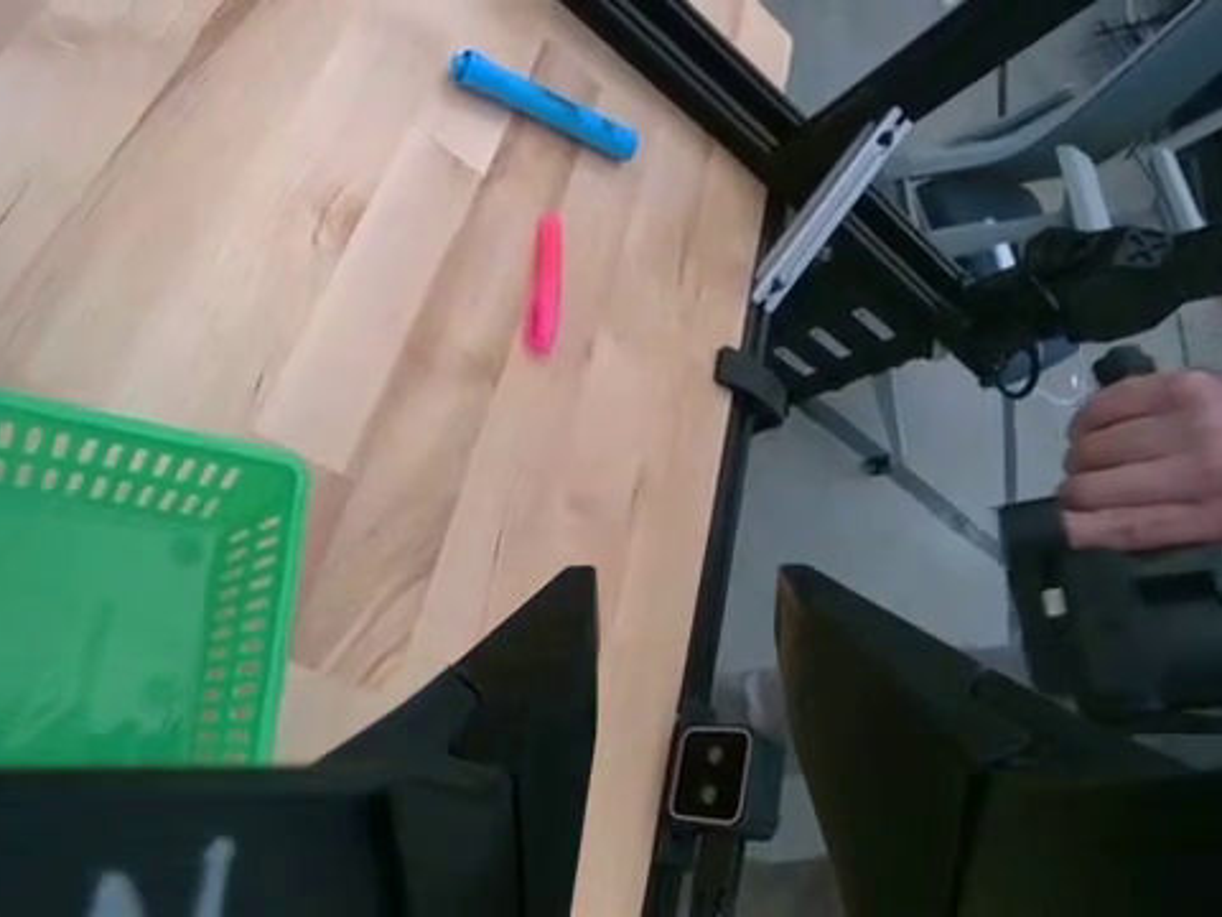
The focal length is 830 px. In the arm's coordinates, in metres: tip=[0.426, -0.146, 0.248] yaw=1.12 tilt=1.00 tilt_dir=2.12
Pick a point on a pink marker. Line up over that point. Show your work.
Pink marker: pixel (546, 284)
Where the gripper would land: (232, 748)
Gap right in the image ≈ 0.121 m
Gap up in the image ≈ 0.245 m
Image right, in the arm's axes = (cos(yaw), sin(yaw)) = (cos(1.12), sin(1.12)) = (0.436, 0.900)
Image up, in the arm's axes = (-sin(yaw), cos(yaw)) = (-0.900, 0.436)
Move = gap right × image right + gap up × image up = 0.121 × (0.436, 0.900) + 0.245 × (-0.900, 0.436) = (-0.168, 0.216) m
Target = tip + move = (0.426, -0.146) + (-0.168, 0.216) = (0.258, 0.070) m
Distance to move = √((-0.168)² + 0.216²) = 0.274 m
Already lined up (within 0.02 m)? 0.274 ≥ 0.02, so no
